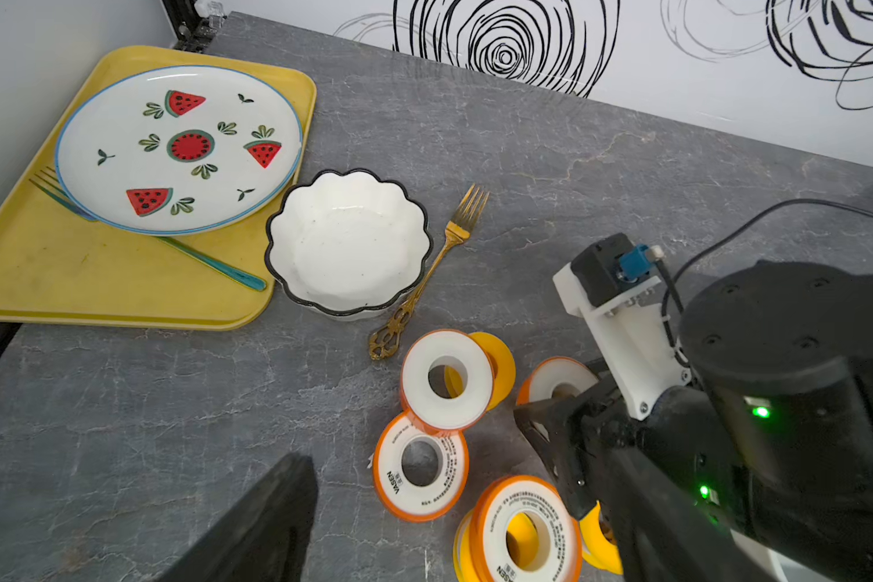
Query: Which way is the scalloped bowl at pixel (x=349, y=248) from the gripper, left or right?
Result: left
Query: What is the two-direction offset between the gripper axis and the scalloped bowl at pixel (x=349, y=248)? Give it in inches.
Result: 4.2 in left, then 3.3 in down
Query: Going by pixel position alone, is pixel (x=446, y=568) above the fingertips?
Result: nope
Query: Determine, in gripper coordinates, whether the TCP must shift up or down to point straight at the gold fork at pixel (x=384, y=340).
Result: down
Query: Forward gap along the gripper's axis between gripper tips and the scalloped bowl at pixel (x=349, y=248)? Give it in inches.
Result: 10.6 in
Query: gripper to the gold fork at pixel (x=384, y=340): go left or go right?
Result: left
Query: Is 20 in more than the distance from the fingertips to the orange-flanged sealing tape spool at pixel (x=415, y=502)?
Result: yep
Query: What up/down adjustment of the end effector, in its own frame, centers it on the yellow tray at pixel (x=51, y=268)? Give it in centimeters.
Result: 7.0 cm down
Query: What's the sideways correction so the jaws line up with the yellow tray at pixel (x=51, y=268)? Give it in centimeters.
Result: 33.3 cm left
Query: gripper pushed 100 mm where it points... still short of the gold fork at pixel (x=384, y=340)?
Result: yep
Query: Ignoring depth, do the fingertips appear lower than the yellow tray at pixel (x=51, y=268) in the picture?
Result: yep
